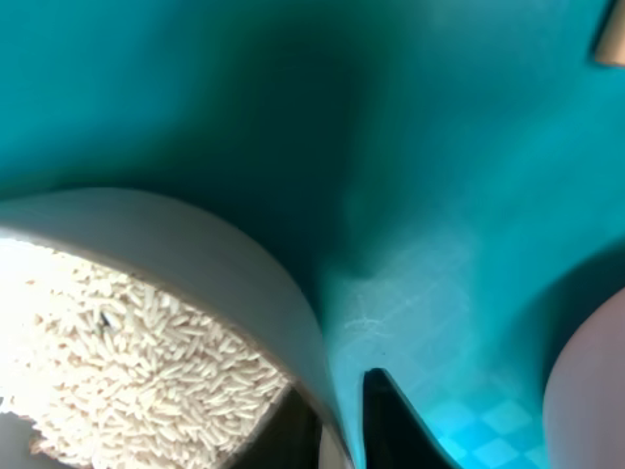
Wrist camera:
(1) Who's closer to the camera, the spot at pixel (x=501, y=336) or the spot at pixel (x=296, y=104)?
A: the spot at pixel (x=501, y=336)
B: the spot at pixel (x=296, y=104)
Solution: B
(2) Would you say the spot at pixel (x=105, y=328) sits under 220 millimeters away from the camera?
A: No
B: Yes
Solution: B
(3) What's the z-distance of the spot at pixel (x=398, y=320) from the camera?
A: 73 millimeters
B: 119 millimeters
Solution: B
